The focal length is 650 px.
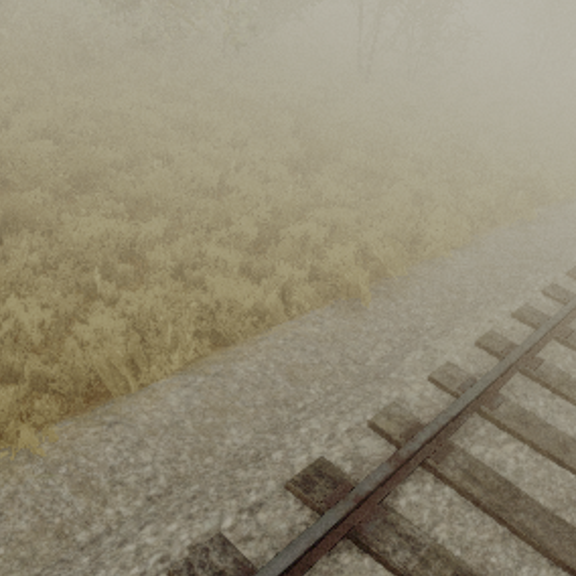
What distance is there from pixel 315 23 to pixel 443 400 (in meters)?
24.3

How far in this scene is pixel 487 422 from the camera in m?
5.77

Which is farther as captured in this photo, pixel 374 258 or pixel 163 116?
pixel 163 116

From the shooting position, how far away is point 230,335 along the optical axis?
7168 millimetres

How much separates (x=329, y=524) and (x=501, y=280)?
17.7 ft

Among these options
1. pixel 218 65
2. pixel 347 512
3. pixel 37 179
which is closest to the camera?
pixel 347 512

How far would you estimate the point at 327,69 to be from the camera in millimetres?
19406

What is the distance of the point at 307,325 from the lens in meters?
6.94

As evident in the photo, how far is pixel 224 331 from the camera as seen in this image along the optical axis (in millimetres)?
7201

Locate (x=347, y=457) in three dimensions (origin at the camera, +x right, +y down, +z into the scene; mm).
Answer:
(491, 1278, 5136)

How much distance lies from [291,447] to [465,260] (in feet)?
16.1

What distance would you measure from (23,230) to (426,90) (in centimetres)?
1524

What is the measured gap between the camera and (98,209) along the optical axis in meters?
8.66

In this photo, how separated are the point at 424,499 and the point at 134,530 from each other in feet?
6.58

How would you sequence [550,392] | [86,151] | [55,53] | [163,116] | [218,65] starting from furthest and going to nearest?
1. [218,65]
2. [55,53]
3. [163,116]
4. [86,151]
5. [550,392]

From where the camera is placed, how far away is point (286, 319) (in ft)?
24.4

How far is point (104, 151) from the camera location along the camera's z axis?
983 cm

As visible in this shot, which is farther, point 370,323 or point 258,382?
point 370,323

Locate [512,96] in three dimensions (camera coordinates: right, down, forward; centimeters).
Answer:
(832, -712, 2256)

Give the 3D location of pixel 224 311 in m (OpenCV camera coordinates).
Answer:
(-0.61, 0.21, 6.91)

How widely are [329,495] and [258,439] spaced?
86 centimetres

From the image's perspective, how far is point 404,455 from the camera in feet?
16.1

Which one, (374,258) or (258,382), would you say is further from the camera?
(374,258)
